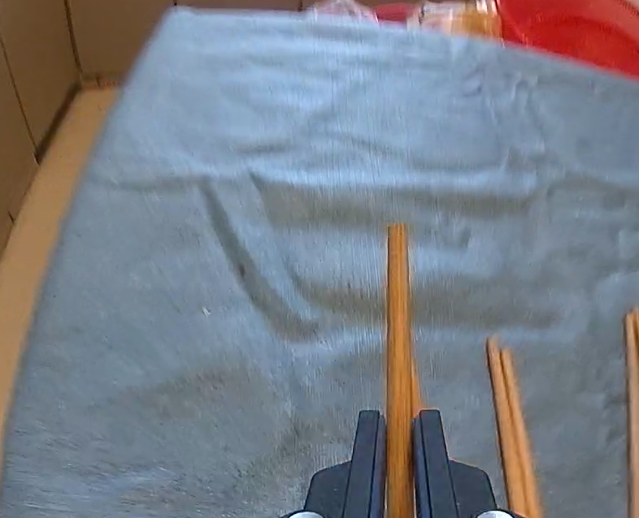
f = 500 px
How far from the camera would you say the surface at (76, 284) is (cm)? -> 24.6 cm or so.
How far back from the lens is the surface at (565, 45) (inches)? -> 30.7 in, roughly.
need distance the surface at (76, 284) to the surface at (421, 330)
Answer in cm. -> About 18.5 cm, straight-line.
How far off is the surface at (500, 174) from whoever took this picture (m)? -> The depth is 0.325 m.
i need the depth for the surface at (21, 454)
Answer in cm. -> Approximately 19.0 cm.
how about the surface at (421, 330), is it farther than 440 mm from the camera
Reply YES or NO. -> NO
